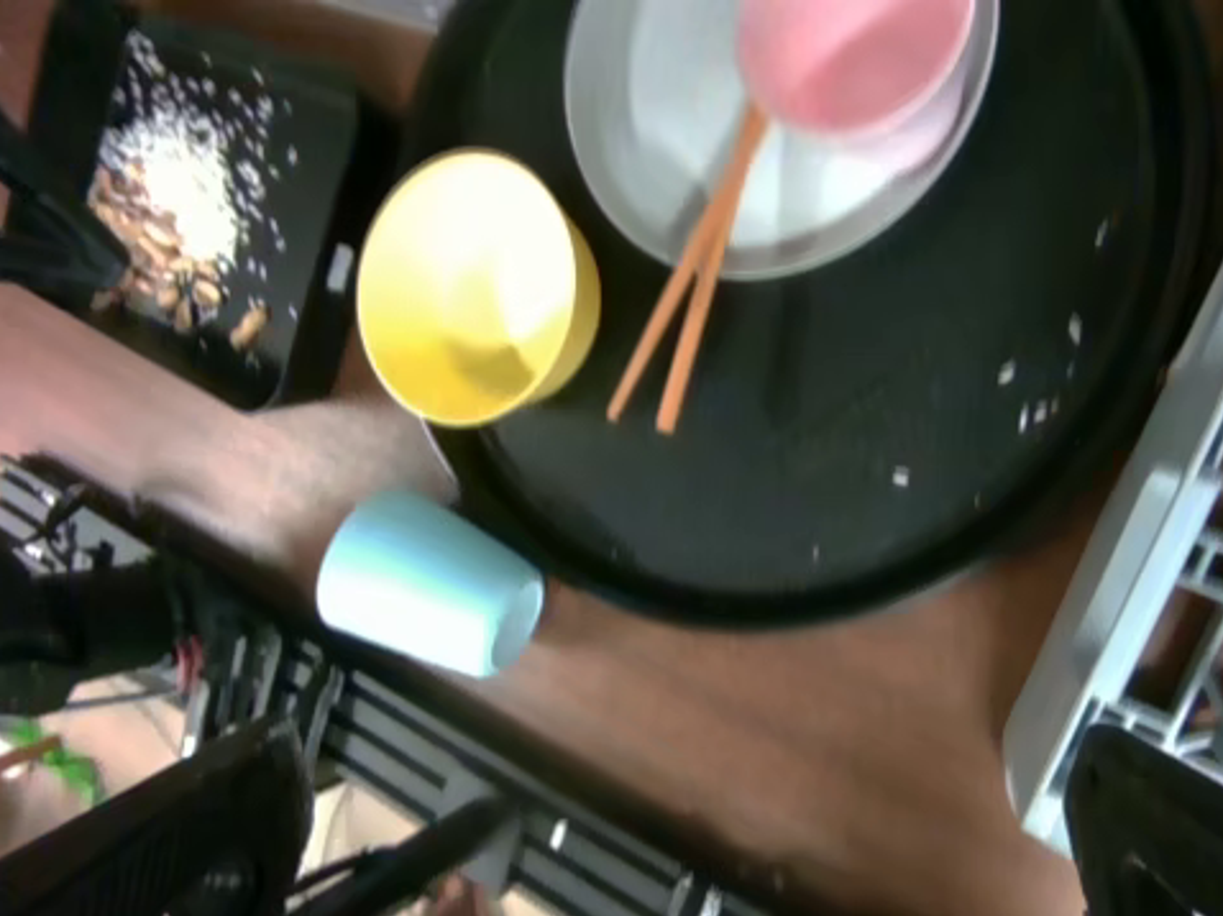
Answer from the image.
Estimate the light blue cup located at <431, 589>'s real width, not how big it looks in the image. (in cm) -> 6.5 centimeters
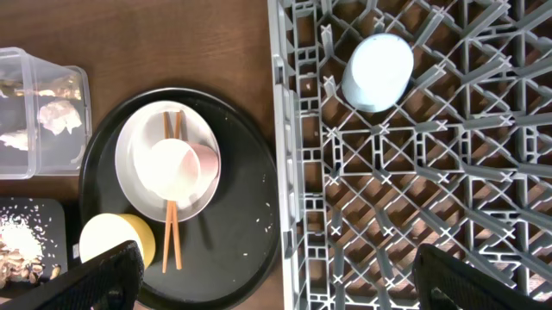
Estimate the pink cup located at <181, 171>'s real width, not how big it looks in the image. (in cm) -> 8.7 centimeters
